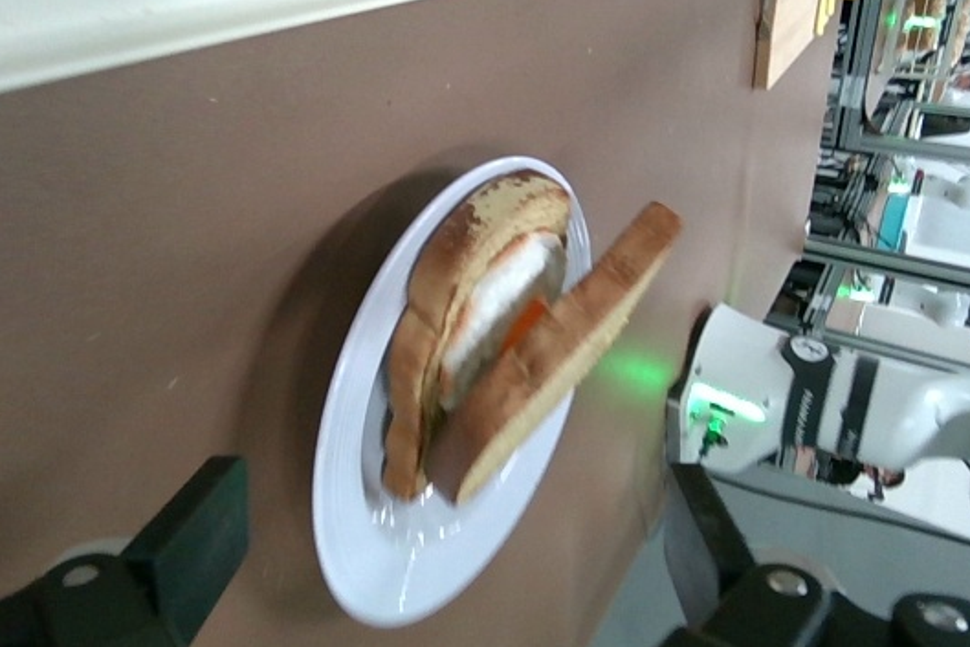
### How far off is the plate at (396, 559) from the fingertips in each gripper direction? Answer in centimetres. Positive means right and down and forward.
[-3.8, 9.8, 14.7]

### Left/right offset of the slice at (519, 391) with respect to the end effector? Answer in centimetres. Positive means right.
1.7

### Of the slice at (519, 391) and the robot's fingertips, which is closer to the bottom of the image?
the robot's fingertips

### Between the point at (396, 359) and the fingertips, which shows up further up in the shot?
the point at (396, 359)

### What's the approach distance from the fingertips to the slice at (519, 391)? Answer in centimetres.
10.4

